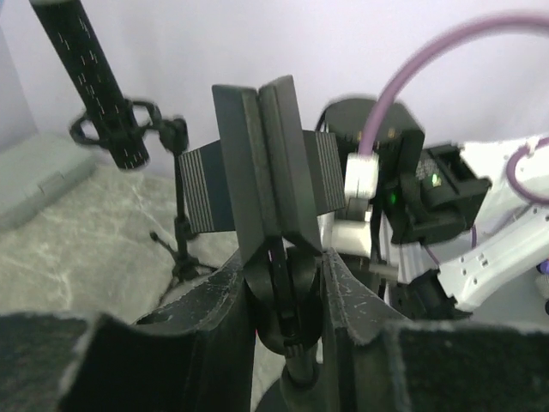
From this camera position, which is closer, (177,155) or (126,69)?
(177,155)

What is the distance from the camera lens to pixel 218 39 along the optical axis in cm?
59.6

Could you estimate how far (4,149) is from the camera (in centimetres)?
72.1

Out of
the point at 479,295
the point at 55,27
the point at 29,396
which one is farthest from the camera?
the point at 479,295

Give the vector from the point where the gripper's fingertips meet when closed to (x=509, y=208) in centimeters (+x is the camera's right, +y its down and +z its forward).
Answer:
(20.8, -1.6, 17.0)

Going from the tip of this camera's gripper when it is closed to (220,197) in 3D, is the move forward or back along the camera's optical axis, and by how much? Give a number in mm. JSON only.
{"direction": "back", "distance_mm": 28}

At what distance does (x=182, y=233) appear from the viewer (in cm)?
50.4

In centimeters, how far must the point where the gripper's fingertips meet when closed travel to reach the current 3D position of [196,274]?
45.2

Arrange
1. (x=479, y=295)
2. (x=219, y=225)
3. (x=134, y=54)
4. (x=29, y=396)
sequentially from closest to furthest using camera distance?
(x=29, y=396)
(x=219, y=225)
(x=479, y=295)
(x=134, y=54)

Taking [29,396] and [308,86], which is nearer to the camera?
[29,396]

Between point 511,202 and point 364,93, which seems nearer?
point 511,202

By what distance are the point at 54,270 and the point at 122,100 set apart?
13.08 inches

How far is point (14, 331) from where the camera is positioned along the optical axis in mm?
36

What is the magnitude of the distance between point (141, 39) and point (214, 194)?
592mm

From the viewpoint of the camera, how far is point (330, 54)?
1.913ft

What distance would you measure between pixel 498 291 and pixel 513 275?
0.969ft

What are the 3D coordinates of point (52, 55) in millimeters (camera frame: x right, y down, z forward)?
(-373, -255, 660)

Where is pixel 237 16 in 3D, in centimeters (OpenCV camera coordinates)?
(-5.5, -28.6, 56.6)

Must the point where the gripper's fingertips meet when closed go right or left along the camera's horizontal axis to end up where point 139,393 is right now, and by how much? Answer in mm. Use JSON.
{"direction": "left", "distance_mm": 25}

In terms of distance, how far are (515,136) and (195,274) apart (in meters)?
0.604

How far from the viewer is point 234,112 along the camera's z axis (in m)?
0.102

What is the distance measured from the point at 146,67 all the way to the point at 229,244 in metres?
0.335

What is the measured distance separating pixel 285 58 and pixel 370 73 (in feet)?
0.461

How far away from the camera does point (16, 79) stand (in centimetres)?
69.9

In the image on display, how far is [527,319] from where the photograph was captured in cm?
65.5

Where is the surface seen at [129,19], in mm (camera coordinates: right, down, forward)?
(-223, -290, 596)

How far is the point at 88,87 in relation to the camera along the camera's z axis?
388 millimetres
